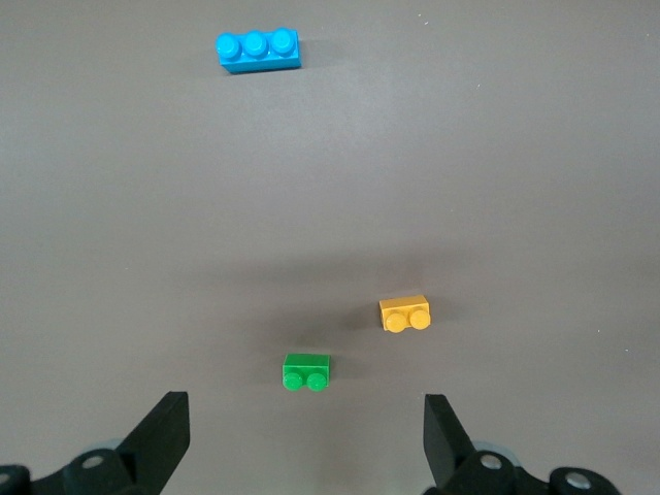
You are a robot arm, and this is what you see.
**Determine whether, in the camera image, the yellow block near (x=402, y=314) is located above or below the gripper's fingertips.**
Above

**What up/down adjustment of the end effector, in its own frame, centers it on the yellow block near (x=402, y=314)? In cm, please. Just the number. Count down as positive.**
5.0

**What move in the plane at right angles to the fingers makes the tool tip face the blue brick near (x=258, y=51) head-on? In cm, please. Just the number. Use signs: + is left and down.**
7.6, -26.5

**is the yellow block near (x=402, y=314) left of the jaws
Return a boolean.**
False

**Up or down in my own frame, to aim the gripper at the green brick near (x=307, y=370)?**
down

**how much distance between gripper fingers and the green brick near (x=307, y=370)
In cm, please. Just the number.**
39.4

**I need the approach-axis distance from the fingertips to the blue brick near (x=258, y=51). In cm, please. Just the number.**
31.4

